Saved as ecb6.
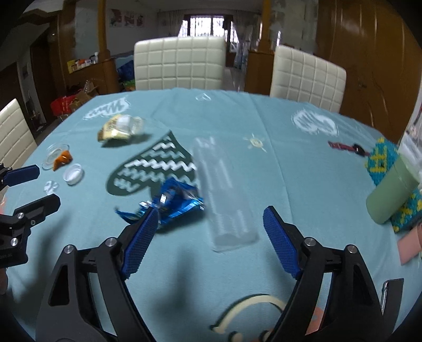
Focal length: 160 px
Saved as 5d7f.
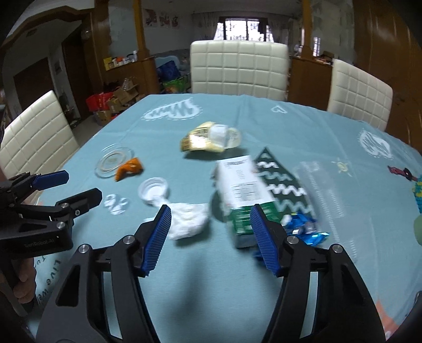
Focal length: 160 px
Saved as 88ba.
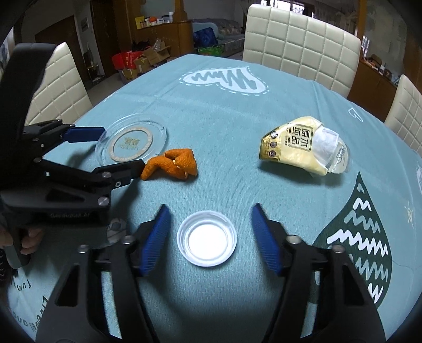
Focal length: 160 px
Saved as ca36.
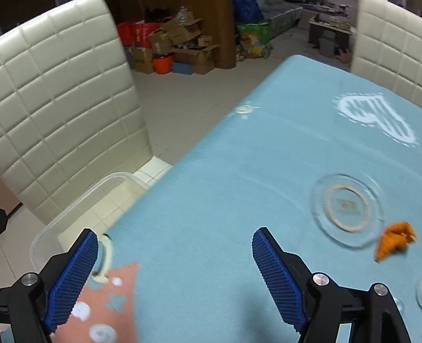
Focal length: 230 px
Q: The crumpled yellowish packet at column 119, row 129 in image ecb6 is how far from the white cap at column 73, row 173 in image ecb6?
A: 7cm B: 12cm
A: B
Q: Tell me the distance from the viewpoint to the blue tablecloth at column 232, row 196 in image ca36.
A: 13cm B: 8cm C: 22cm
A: C
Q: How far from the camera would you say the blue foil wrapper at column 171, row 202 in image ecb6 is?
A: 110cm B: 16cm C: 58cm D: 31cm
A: B
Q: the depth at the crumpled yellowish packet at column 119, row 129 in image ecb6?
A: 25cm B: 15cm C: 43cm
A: A
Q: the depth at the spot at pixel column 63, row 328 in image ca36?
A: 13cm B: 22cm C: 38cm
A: A
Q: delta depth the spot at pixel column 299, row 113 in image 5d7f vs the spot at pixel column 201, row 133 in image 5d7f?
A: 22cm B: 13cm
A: B
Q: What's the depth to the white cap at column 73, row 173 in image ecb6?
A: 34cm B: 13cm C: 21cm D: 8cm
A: C
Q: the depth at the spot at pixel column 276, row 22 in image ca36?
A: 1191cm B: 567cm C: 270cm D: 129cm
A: C
